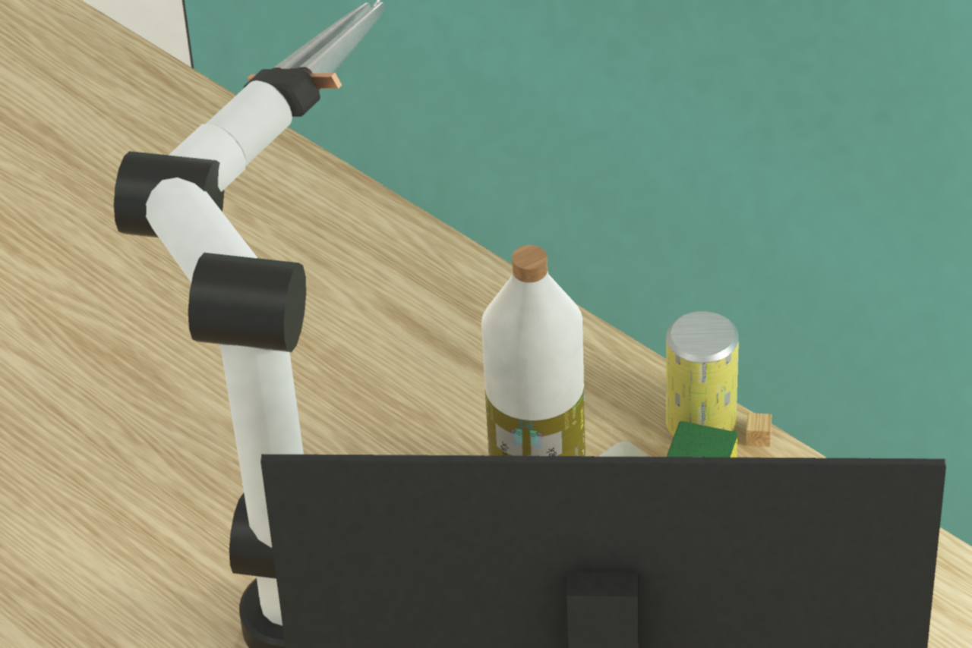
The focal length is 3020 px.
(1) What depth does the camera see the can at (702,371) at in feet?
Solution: 9.0
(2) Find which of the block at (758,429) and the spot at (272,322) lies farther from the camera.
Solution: block at (758,429)
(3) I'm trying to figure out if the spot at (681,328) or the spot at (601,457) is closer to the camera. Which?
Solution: spot at (601,457)
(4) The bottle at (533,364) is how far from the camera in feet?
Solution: 8.5
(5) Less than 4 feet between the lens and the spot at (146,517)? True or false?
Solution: false
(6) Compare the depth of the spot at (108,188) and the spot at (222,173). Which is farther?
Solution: spot at (108,188)
